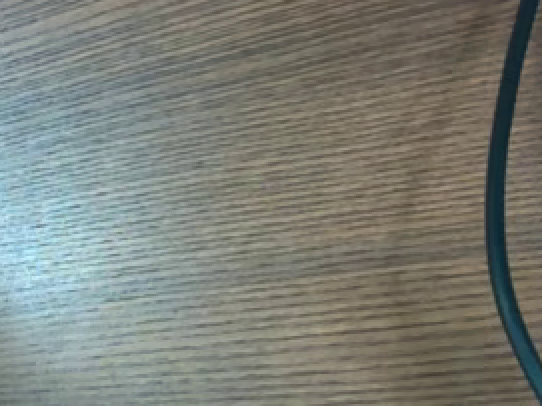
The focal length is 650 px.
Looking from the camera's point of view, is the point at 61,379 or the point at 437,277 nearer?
the point at 437,277

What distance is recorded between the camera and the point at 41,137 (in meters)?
0.193

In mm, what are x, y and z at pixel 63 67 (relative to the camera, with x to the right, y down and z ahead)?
(-63, -41, 192)

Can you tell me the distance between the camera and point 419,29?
172mm

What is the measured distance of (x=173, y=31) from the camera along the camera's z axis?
0.185 m

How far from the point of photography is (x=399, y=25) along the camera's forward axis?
0.568 ft

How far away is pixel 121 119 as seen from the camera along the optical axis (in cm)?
18.8

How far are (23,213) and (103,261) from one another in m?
0.031

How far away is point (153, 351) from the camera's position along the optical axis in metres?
0.185

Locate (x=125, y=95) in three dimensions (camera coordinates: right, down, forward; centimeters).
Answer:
(-4.3, -3.1, 18.8)

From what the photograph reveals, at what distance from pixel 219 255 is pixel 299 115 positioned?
44 millimetres

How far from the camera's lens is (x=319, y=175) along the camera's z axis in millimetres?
177

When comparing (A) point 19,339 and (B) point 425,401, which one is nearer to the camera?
(B) point 425,401

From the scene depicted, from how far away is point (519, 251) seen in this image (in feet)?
0.547

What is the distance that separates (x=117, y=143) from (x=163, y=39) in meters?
0.032

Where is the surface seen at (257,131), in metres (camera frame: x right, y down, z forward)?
(-0.005, -0.019, 0.180)

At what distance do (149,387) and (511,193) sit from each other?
0.364 feet

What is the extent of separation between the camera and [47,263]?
0.193 meters

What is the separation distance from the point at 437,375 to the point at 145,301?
8.2cm

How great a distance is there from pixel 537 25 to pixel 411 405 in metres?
0.099
